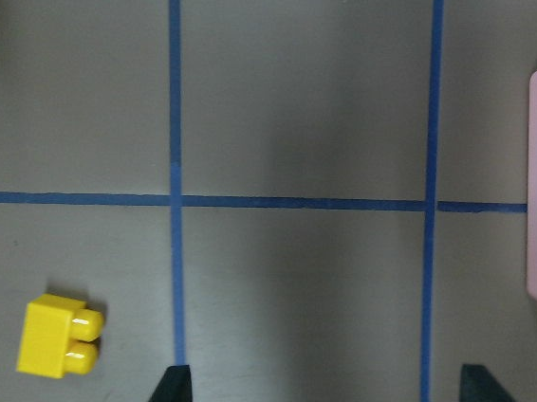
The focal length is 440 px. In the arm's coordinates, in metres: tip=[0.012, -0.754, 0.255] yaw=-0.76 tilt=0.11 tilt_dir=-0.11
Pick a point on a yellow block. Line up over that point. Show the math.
Yellow block: pixel (60, 335)
Where the gripper would land: (286, 261)
Gap right in the picture ~ -0.200 m
Gap up in the picture ~ -0.052 m
Picture right, in the arm's axes = (cos(yaw), sin(yaw)) = (cos(-0.76), sin(-0.76)) = (0.725, -0.689)
Picture up, in the arm's axes = (-sin(yaw), cos(yaw)) = (0.689, 0.725)
Move = gap right * picture right + gap up * picture up = -0.200 * (0.725, -0.689) + (-0.052) * (0.689, 0.725) = (-0.181, 0.100) m
Target = tip + move = (0.012, -0.754) + (-0.181, 0.100) = (-0.169, -0.654) m
Distance to move = sqrt((-0.181)**2 + 0.100**2) = 0.207 m
Already lined up (within 0.02 m)? 0.207 >= 0.02, so no
